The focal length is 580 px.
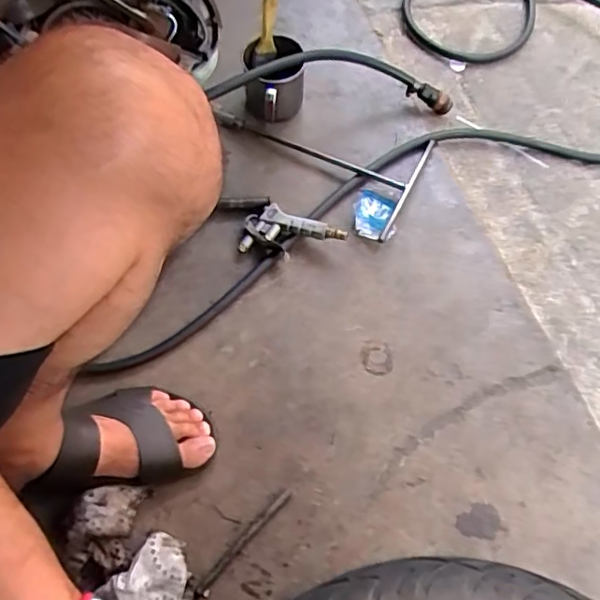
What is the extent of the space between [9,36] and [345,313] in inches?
18.05

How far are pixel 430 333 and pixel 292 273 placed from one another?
187 mm

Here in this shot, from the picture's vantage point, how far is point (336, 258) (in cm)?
75.3

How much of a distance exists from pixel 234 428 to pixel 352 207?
32.1cm

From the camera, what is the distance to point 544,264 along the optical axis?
0.79 metres

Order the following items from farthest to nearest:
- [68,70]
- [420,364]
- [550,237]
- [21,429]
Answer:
[550,237] → [420,364] → [21,429] → [68,70]

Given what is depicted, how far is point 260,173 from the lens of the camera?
2.709 ft

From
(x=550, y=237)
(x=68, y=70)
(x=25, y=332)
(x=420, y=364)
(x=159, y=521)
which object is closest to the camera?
(x=68, y=70)

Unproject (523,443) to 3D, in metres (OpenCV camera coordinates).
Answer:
(0.252, 0.162, 0.658)

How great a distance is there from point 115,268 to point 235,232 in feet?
1.43

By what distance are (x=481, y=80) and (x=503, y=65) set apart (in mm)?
56

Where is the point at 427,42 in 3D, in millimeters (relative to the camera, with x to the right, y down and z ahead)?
(201, -406, 920)

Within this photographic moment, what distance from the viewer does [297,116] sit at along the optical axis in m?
0.86

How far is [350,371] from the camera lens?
2.275ft

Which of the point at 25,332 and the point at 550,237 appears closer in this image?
the point at 25,332

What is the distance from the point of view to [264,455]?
25.49 inches

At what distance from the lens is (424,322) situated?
2.368 feet

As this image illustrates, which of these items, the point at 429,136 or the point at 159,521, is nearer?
the point at 159,521

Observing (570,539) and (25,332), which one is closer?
(25,332)

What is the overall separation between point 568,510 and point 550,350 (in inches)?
7.35

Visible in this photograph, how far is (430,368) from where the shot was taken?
2.283 feet

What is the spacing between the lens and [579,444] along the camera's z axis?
662 millimetres

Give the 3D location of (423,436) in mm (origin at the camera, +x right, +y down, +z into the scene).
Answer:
(140, 155, 661)
